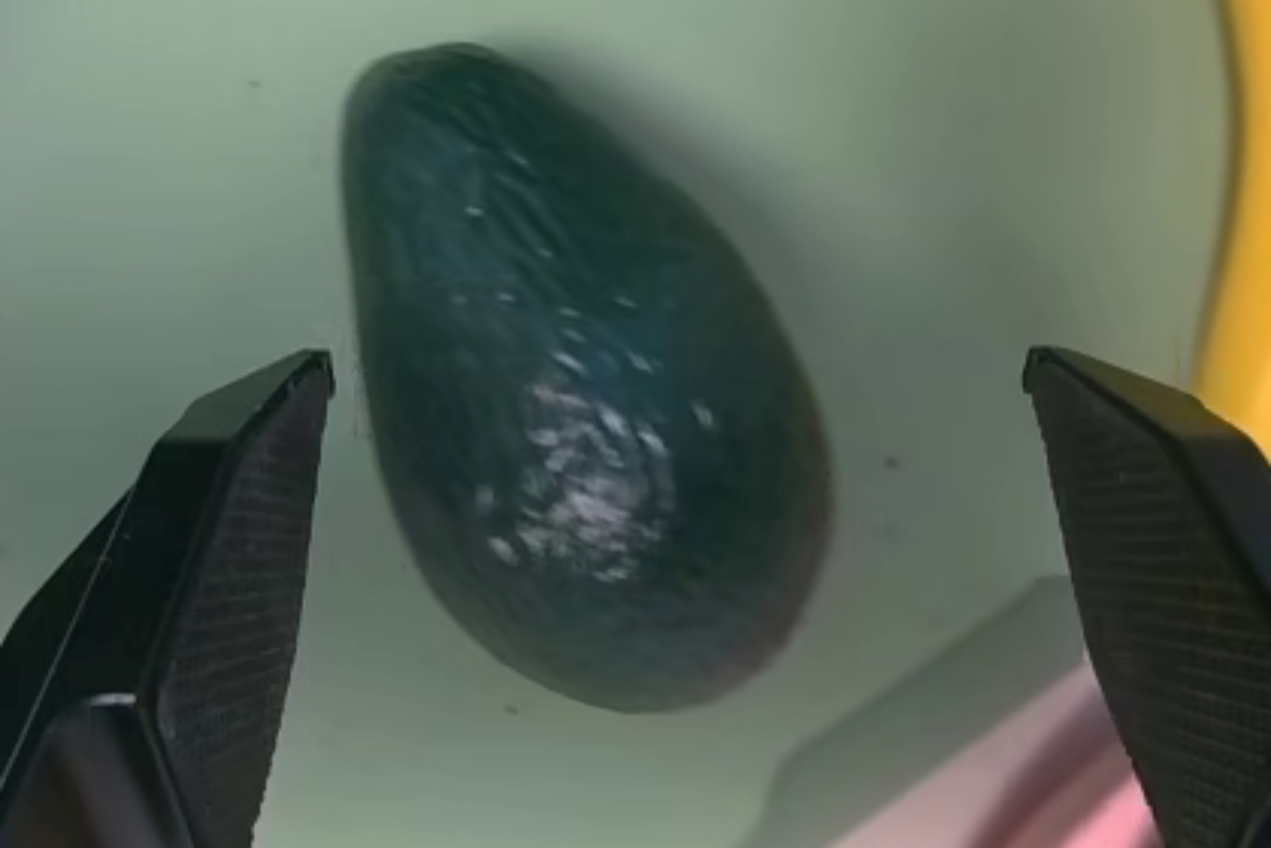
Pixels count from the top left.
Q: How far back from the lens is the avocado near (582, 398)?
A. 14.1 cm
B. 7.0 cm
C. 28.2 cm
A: A
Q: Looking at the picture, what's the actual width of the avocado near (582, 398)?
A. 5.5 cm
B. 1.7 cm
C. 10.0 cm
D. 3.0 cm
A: A
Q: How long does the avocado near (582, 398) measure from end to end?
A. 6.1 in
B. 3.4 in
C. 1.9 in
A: B
